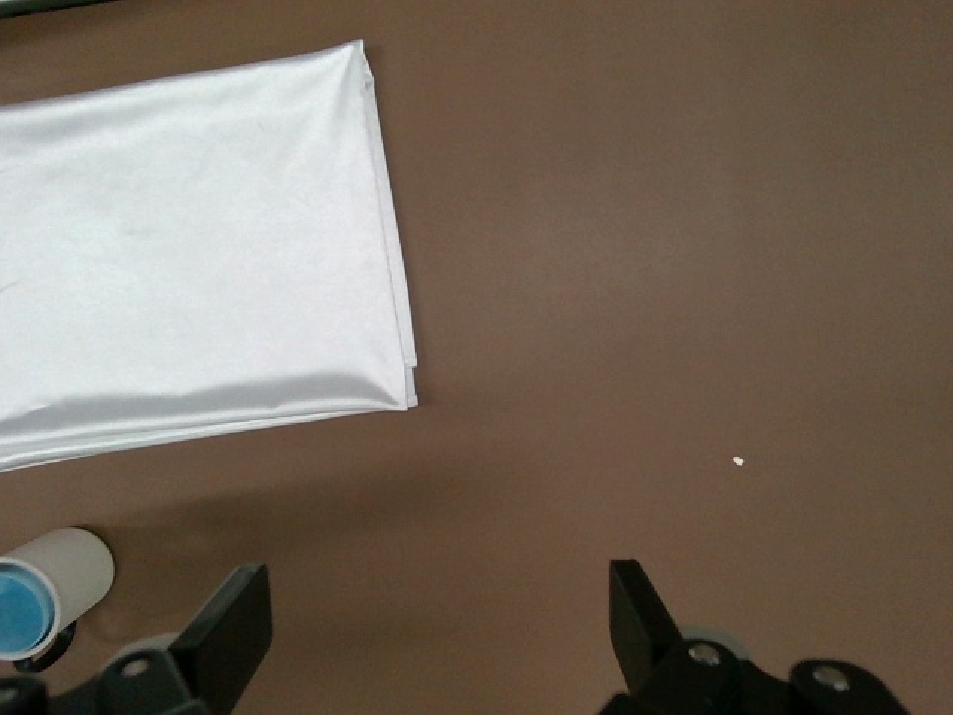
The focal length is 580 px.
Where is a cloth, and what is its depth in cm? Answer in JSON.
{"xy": [203, 283], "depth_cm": 56.8}
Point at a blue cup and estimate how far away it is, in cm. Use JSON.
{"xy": [24, 595], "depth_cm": 48.2}
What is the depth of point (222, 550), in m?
0.580
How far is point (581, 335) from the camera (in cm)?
55.9
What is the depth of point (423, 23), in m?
0.550
